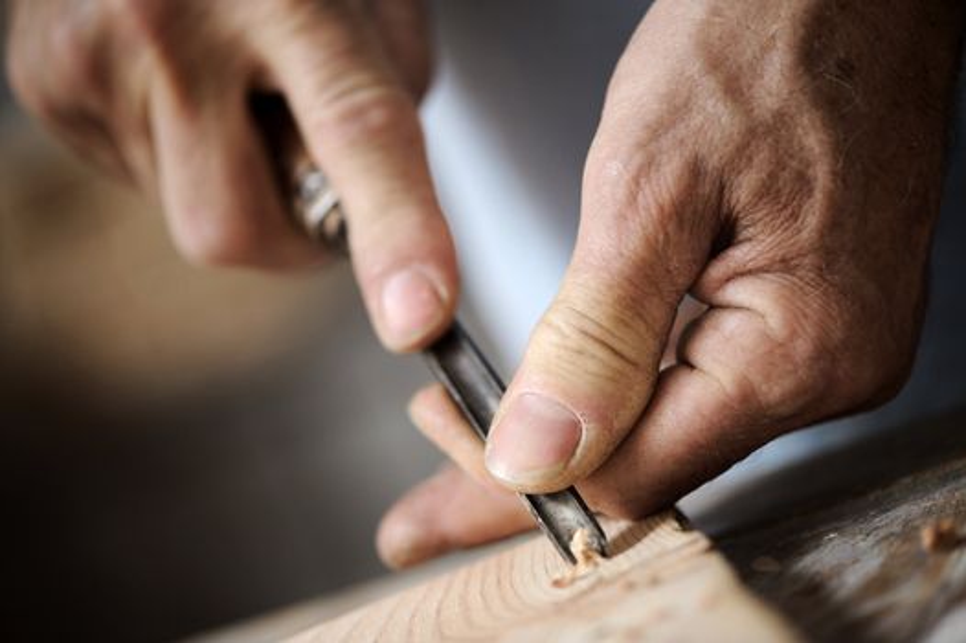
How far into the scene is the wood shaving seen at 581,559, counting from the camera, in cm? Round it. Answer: Maybe 29 cm.
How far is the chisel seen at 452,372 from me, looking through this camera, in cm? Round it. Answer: Close to 37 cm.
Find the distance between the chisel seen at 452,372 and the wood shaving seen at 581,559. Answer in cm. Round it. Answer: Just about 9 cm.
